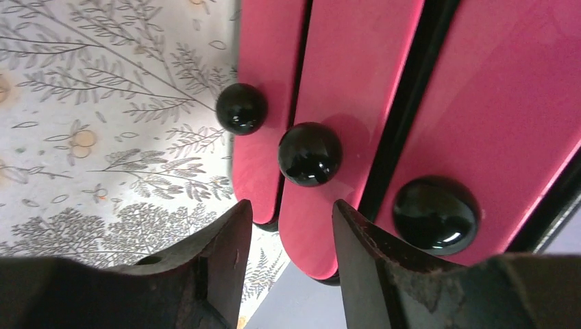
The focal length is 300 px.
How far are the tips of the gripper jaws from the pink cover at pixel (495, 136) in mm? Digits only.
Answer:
90
